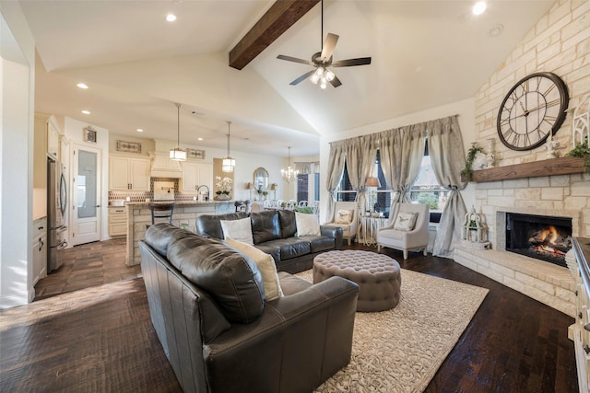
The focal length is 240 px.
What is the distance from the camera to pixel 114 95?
157 inches

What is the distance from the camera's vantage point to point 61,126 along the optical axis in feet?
16.5

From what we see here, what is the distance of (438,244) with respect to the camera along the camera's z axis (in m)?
4.47

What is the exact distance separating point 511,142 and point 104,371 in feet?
17.2

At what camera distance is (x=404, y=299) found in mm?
2625

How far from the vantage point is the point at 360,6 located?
3447 mm

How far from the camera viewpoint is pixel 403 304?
252 centimetres

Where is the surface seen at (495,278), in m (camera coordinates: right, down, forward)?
(2.76, 1.13, 3.24)

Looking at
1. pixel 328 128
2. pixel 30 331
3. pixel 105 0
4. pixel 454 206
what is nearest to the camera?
pixel 30 331

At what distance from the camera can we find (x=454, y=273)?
3498 millimetres

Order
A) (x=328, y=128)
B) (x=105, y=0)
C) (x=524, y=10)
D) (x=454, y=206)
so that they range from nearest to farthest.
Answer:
(x=105, y=0), (x=524, y=10), (x=454, y=206), (x=328, y=128)

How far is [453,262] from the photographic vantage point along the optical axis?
4.05 metres

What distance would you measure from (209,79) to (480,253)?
5532 millimetres

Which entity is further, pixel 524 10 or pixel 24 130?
pixel 524 10

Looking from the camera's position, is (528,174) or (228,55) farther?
(228,55)

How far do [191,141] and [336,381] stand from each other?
750cm

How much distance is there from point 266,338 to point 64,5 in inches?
143

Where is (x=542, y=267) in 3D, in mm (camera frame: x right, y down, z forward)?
(3006, 862, 2867)

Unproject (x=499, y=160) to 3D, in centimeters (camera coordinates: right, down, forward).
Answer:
(319, -56, 369)

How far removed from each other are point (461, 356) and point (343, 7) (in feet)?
14.4

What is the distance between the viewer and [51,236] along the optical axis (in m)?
3.38

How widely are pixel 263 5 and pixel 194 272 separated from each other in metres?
3.91
